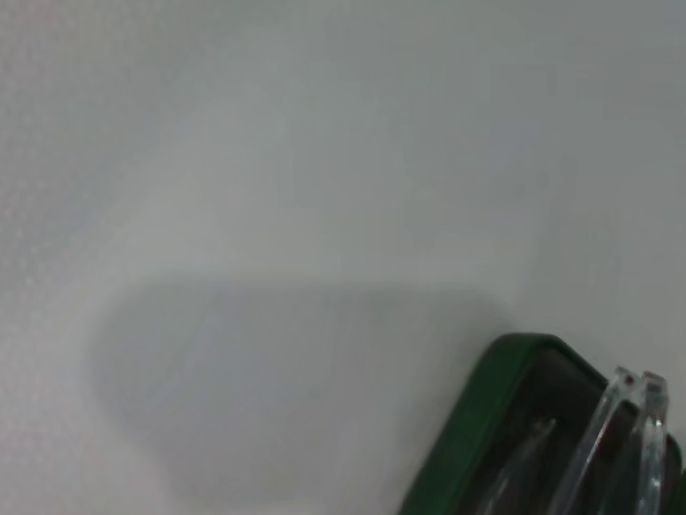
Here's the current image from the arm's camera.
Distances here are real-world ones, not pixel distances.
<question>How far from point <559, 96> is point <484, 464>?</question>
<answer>3.8 inches</answer>
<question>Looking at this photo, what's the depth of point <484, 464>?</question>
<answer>7.2 inches</answer>
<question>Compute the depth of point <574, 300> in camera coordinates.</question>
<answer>8.6 inches</answer>
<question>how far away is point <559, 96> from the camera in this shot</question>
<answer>8.5 inches</answer>
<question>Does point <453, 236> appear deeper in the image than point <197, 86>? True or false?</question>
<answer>True</answer>
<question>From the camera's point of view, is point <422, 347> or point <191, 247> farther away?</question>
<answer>Point <422, 347></answer>
